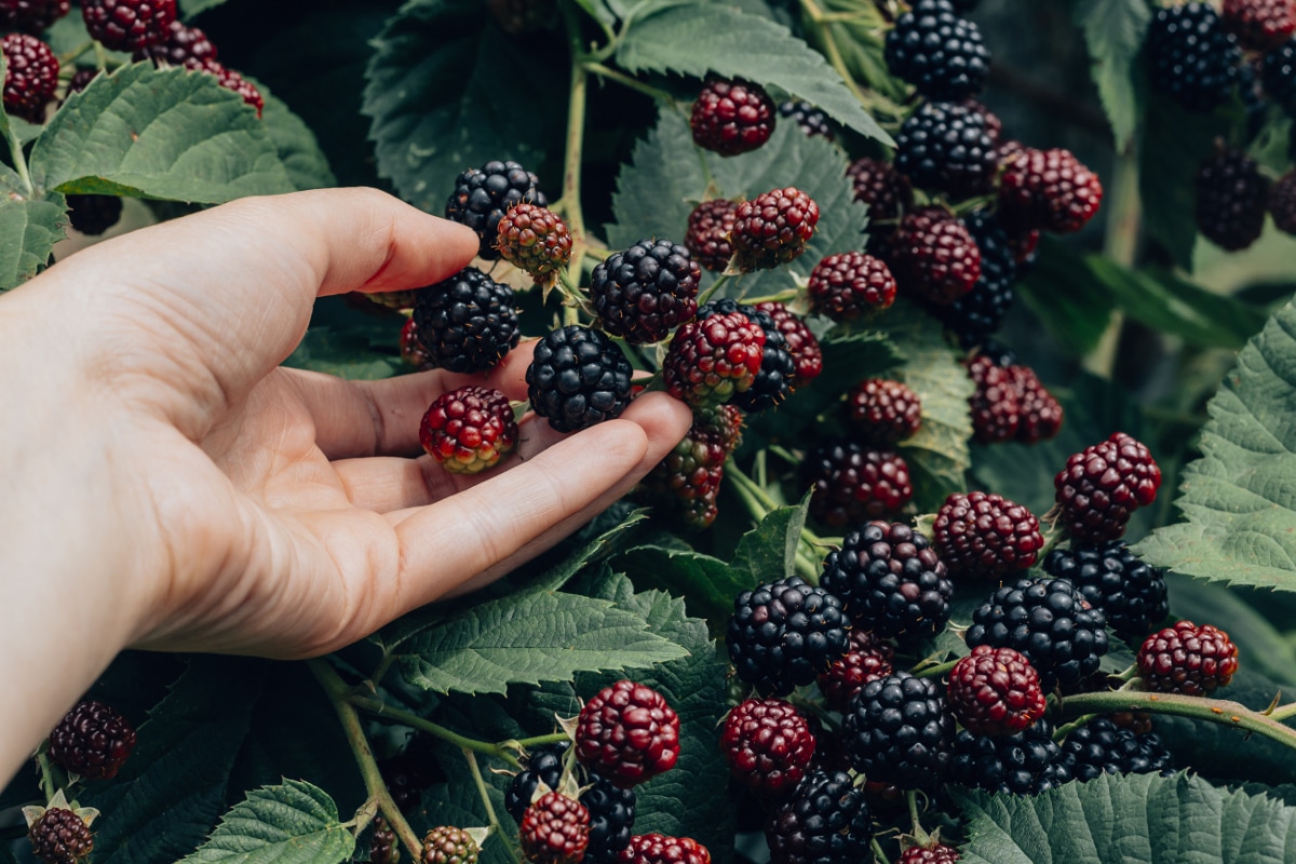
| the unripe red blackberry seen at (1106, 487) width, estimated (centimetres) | 1.6 |
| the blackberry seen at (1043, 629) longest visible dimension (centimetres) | 2.4 |
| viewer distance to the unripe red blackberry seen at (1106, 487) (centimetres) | 27.4 |
